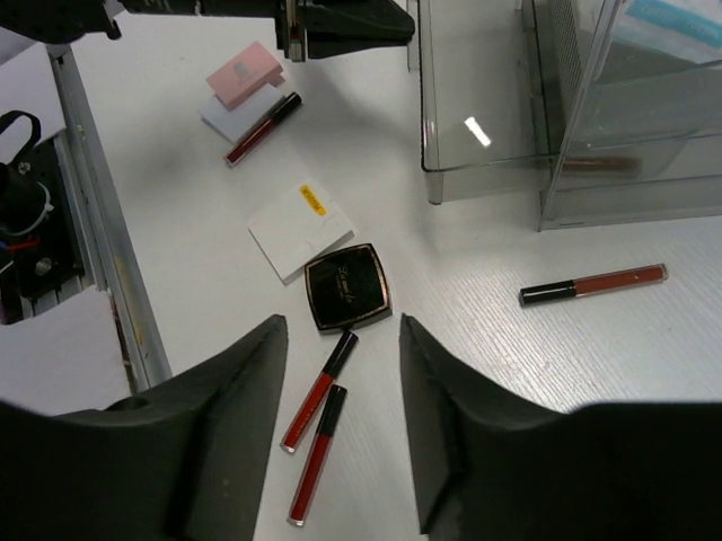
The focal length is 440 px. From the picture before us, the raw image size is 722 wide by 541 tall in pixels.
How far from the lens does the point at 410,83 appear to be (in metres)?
0.447

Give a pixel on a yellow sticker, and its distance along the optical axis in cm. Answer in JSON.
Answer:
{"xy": [313, 201], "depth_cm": 41.1}

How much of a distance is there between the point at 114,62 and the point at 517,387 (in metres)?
0.624

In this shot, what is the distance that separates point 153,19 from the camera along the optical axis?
1.929 feet

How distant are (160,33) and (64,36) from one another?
0.316 metres

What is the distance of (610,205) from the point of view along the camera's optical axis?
1.059 feet

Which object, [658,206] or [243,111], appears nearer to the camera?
[658,206]

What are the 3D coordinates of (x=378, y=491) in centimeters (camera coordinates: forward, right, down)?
(32.1, 1.3, 15.7)

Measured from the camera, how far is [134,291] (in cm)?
44.3

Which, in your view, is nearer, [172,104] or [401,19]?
[401,19]

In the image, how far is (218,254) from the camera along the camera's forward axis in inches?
16.89

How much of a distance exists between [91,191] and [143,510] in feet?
1.798

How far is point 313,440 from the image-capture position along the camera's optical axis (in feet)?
1.131

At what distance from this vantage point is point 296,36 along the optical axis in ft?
1.045

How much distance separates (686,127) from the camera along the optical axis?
0.805ft

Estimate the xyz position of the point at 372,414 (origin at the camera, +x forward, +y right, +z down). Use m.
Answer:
(0.342, 0.009, 0.106)

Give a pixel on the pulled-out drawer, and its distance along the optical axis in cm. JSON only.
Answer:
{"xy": [485, 113], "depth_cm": 41.3}

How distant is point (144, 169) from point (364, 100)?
25.8cm
